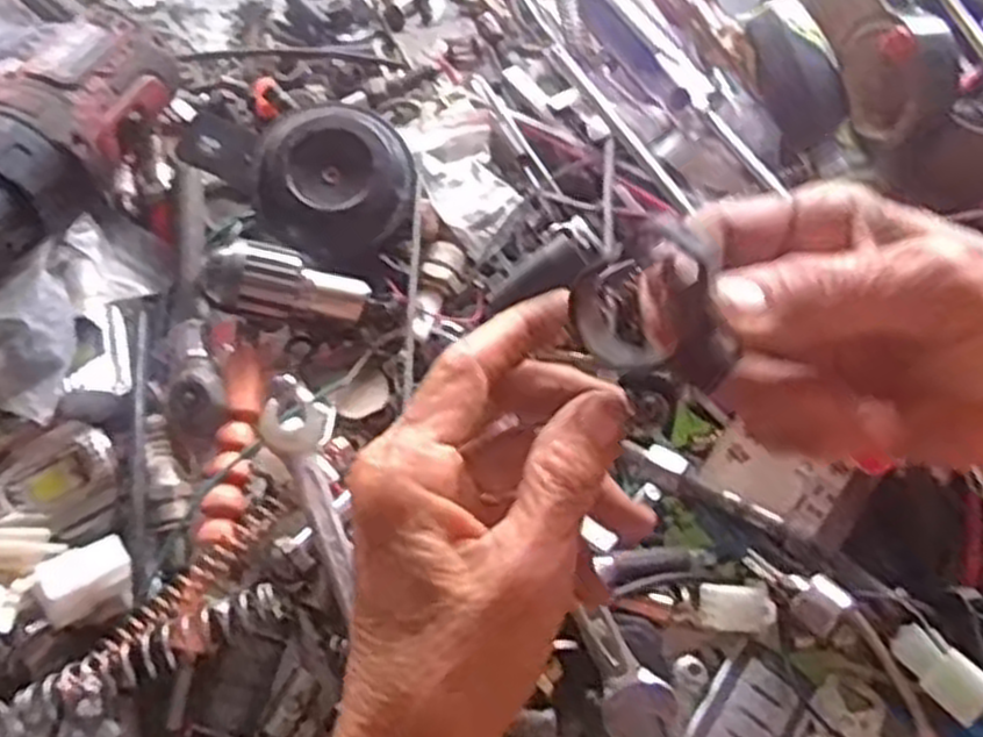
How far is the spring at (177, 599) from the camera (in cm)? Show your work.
Edge pixels: (15, 703), (277, 492)
Real size ≈ 11.7 cm
Size in the image = √((277 − 15)² + (703 − 492)²) = 336 px
Focal length ≈ 930 px
Distance from the camera = focal length × real size / size in the image = 930 × 11.7 / 336 = 32.4 cm
